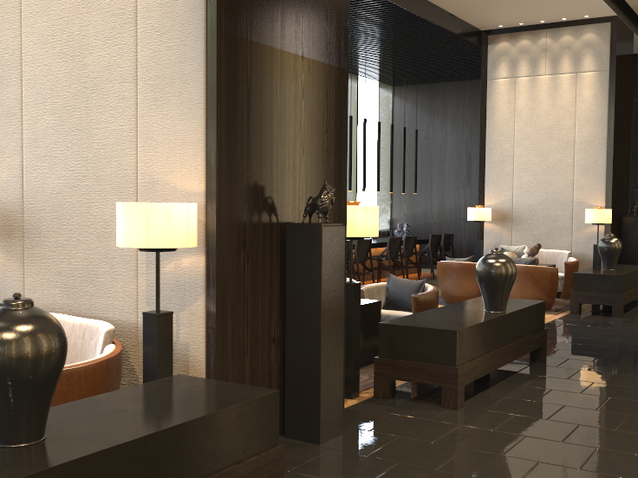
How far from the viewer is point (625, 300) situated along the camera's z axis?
929 centimetres

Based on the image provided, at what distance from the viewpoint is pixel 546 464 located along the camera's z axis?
3.86 metres

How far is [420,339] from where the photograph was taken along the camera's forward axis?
5.05 m

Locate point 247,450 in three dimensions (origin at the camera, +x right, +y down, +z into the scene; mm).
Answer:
(-289, 860, 3119)

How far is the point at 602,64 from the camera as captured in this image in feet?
37.2

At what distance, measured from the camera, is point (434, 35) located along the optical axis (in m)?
11.7

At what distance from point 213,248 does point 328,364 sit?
935 millimetres

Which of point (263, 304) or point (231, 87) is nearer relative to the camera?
point (231, 87)

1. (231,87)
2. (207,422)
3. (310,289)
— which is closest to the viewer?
(207,422)

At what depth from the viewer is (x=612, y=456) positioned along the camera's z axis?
398cm

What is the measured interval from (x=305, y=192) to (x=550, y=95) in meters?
8.38

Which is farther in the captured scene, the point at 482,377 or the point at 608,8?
the point at 608,8

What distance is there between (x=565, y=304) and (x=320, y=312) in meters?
7.12

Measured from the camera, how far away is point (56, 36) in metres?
4.49

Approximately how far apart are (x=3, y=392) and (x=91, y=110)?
226 cm

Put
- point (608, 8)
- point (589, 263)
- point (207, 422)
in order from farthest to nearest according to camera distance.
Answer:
point (589, 263)
point (608, 8)
point (207, 422)

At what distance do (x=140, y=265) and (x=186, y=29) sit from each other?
1268 millimetres

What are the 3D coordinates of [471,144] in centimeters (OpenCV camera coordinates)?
(313, -195, 1570)

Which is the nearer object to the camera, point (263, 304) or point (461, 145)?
point (263, 304)

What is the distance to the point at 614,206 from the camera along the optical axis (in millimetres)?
11453

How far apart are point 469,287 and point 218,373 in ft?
21.7

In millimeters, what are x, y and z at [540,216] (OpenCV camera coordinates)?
(3480, -347, 11920)

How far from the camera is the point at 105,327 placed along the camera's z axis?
403 cm
